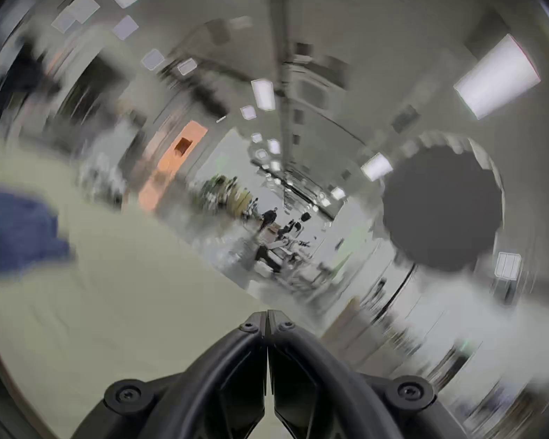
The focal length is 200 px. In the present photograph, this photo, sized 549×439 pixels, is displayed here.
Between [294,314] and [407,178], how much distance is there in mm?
2573

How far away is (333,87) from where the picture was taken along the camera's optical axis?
109.38 inches

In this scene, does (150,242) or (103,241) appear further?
(150,242)

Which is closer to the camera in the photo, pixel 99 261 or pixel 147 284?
pixel 99 261

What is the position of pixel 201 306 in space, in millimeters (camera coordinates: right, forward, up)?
(-297, 717, -351)

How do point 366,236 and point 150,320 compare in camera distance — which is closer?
point 150,320

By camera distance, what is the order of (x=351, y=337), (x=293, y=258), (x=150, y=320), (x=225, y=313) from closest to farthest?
(x=150, y=320), (x=225, y=313), (x=351, y=337), (x=293, y=258)

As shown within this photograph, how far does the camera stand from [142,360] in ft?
1.047

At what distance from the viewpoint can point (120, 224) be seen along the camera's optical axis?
78.4cm

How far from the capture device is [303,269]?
4.673m

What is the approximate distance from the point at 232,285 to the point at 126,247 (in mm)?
661

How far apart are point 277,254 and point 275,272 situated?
52.8 centimetres

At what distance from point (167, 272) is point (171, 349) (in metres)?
0.407

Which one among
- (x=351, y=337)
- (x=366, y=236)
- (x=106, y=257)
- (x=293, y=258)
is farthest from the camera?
(x=293, y=258)

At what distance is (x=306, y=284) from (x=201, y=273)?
4157mm

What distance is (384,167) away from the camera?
3997mm

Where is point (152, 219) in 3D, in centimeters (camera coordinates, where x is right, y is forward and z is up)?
(-80.2, 115.0, 0.6)

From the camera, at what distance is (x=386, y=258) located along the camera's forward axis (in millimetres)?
2816

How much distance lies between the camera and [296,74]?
9.645 feet

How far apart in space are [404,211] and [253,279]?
2601 millimetres

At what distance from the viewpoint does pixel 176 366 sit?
37.8cm

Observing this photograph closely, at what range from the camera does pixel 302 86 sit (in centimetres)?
311.9

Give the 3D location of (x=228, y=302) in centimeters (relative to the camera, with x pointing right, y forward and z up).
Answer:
(-22.6, 90.9, -41.2)
